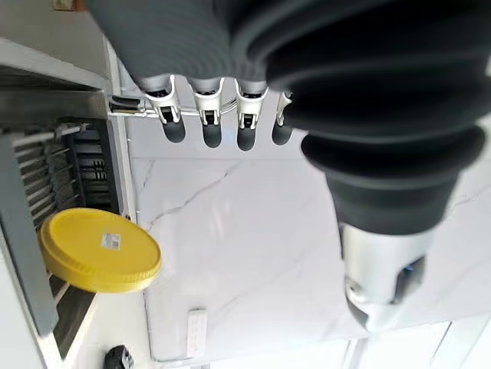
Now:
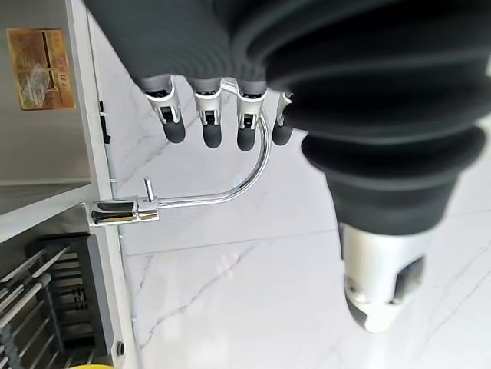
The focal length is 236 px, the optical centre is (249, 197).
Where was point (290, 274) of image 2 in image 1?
[268, 193]
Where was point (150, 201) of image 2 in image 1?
hidden
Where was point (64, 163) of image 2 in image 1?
[86, 59]
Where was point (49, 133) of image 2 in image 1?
[75, 32]
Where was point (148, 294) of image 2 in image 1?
[150, 192]
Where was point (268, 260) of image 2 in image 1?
[251, 178]
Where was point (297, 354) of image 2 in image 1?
[269, 260]
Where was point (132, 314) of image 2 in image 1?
[136, 207]
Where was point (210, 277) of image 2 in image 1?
[201, 186]
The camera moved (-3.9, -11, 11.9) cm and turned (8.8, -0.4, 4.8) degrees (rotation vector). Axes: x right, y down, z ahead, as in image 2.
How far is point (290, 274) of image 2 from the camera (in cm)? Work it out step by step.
Match in image 1: (268, 193)
Lens distortion: small
Corrected for the turn = (268, 193) rotated by (-8.8, 0.4, -4.8) degrees = (271, 228)
Shift in y = 228 − 274 = -46 px
Pixels from centre = 228 − 197 = 31 px
Depth = (focal length × move down − pixels from centre × move ahead) ÷ shift = (236 × (-11) − 31 × 11.9) ÷ (-46) = (-2596 − 368.9) ÷ (-46) = -2964.9 ÷ (-46) = 64.5 cm
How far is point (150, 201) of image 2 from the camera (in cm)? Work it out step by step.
Match in image 1: hidden, so can't triangulate
Estimated depth ≈ 38.8 cm
